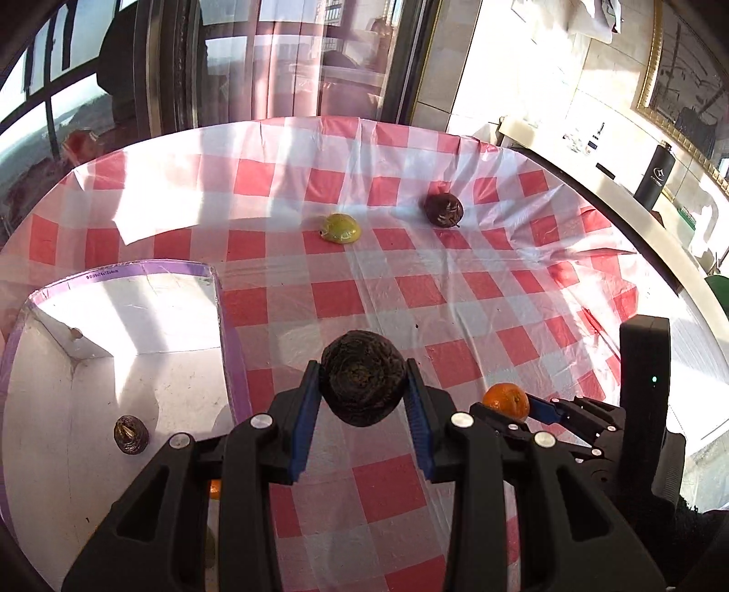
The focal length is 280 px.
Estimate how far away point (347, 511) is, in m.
0.19
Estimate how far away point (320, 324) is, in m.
0.31
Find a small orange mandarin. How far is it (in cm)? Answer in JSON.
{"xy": [505, 397], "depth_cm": 18.5}
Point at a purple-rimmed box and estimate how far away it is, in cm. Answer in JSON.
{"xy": [137, 338], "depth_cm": 22.3}
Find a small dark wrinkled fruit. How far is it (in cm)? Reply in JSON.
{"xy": [444, 210], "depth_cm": 45.1}
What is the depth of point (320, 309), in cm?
32.6
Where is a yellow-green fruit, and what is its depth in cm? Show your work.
Position in the image: (340, 229)
Endpoints: (322, 224), (360, 233)
Apparent span = sqrt((360 - 322)^2 + (233 - 224)^2) = 39 px
True span ≈ 5.8 cm
Distance from the camera = focal length * true span / apparent span = 280 * 5.8 / 39 = 41.6 cm
